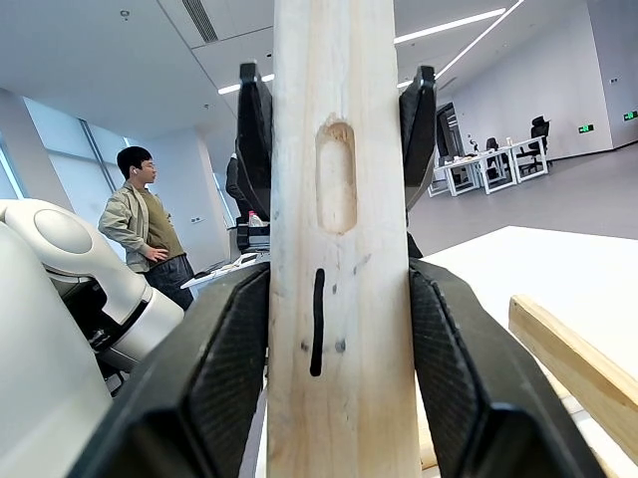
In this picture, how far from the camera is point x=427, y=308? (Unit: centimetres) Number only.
7.2
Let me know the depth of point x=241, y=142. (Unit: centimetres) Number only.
9.0
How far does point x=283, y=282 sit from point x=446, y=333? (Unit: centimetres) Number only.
4.3
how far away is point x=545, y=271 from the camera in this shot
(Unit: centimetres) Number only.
54.3
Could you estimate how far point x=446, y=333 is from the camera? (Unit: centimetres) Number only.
6.1
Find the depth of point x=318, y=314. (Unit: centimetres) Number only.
8.0
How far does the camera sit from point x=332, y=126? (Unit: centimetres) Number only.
9.3
